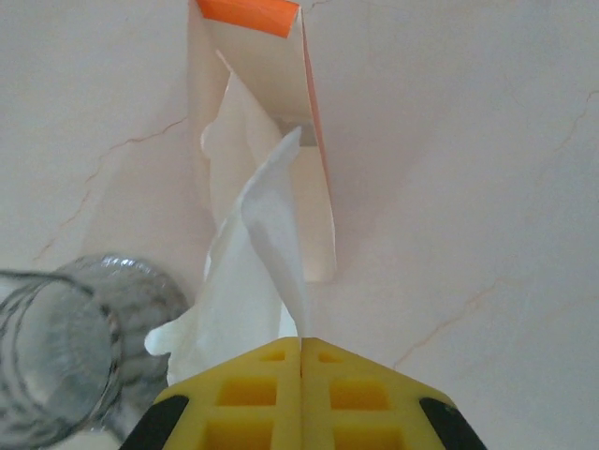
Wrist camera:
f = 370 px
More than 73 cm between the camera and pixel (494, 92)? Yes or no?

no

